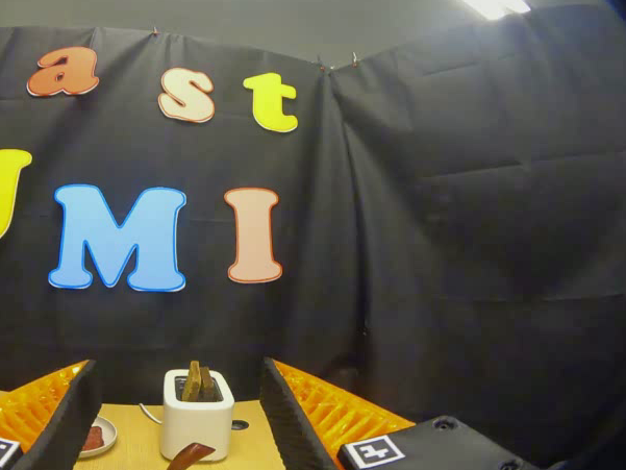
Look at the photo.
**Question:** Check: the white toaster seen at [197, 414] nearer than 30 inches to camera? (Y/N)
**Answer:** Y

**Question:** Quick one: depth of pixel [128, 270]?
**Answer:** I'd estimate 30.3 inches.

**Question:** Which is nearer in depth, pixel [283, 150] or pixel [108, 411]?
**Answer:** pixel [108, 411]

